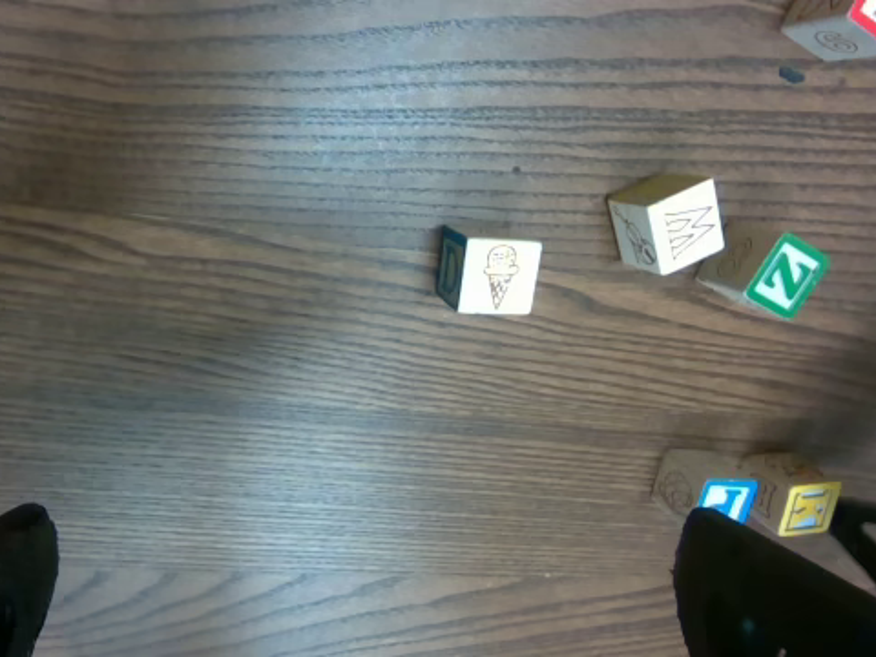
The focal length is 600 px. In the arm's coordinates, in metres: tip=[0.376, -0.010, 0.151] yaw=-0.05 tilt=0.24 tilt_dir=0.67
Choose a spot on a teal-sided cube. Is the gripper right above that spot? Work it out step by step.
Teal-sided cube: at (767, 271)
Going straight down, the gripper lands at: (286, 298)
Offset right in the image ≈ 0.198 m
Offset up in the image ≈ 0.014 m
Image right, in the arm's axes = (cos(yaw), sin(yaw)) = (cos(-0.05), sin(-0.05)) = (0.999, -0.050)
Image up, in the arm's axes = (-sin(yaw), cos(yaw)) = (0.050, 0.999)
Move = offset right · image right + offset up · image up = 0.198 · (0.999, -0.050) + 0.014 · (0.050, 0.999) = (0.199, 0.004) m
Target = tip + move = (0.376, -0.010) + (0.199, 0.004) = (0.575, -0.006) m
Length of the move = √(0.199² + 0.004²) = 0.199 m
Lined up (within 0.02 m)? 0.199 ≥ 0.02, so no
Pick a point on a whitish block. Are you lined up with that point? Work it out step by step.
Whitish block: at (667, 212)
Going straight down, the gripper lands at: (286, 298)
Offset right in the image ≈ 0.145 m
Offset up in the image ≈ 0.038 m
Image right, in the arm's axes = (cos(yaw), sin(yaw)) = (cos(-0.05), sin(-0.05)) = (0.999, -0.050)
Image up, in the arm's axes = (-sin(yaw), cos(yaw)) = (0.050, 0.999)
Move = offset right · image right + offset up · image up = 0.145 · (0.999, -0.050) + 0.038 · (0.050, 0.999) = (0.147, 0.031) m
Target = tip + move = (0.376, -0.010) + (0.147, 0.031) = (0.523, 0.021) m
Length of the move = √(0.147² + 0.031²) = 0.150 m
Lined up (within 0.02 m)? 0.150 ≥ 0.02, so no
